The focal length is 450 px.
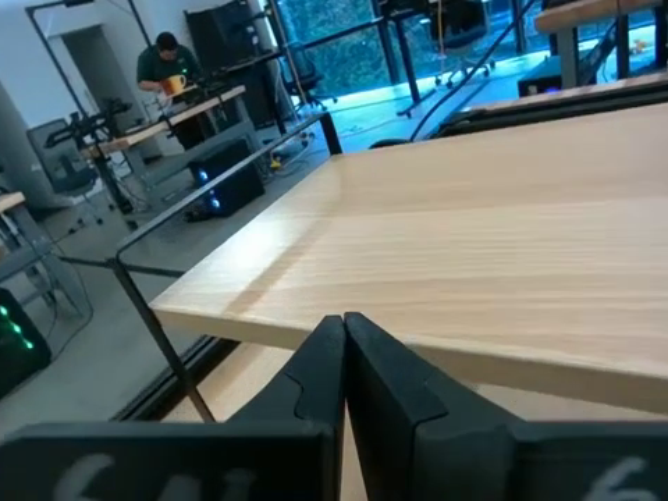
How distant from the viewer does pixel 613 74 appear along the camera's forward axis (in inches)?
94.77

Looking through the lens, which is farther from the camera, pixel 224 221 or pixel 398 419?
pixel 224 221

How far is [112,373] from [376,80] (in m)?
3.645

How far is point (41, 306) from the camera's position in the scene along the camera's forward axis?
3072mm

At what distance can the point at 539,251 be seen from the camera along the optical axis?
0.170 m

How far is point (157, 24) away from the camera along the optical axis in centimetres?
415.5

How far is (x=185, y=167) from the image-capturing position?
334.1 centimetres

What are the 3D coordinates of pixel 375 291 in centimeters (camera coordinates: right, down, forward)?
(1.5, 1.6, 17.7)

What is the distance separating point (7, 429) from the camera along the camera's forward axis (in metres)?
1.943

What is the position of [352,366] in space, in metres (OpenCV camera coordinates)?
(0.003, 0.023, 0.088)

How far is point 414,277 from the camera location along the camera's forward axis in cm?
17.8

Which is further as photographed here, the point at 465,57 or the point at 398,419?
the point at 465,57

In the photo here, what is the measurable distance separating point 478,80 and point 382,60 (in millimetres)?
1100

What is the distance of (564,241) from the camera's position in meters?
0.171

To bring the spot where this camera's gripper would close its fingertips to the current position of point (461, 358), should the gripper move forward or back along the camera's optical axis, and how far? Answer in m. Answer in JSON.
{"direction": "forward", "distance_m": 0.028}

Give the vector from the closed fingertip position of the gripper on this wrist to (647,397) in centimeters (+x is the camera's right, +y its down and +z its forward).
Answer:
(7.4, 1.5, 0.4)

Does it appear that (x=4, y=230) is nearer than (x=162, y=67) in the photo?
Yes

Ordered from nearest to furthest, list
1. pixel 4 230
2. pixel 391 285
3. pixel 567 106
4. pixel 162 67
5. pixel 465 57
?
pixel 391 285 → pixel 567 106 → pixel 4 230 → pixel 162 67 → pixel 465 57

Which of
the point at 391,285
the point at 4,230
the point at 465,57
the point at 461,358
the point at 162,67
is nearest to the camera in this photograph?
the point at 461,358

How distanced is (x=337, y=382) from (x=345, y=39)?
16.112 feet

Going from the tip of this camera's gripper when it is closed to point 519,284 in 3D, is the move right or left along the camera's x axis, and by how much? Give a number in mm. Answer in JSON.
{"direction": "right", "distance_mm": 61}

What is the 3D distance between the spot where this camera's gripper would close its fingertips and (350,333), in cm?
1.6

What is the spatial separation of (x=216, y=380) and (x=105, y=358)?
218.8cm

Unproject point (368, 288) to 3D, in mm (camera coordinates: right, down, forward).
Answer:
(13, 15, 179)

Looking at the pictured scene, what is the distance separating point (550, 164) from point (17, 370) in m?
2.897

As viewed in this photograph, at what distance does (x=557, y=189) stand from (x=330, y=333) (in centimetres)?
15.9

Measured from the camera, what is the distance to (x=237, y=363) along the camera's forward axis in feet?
1.341
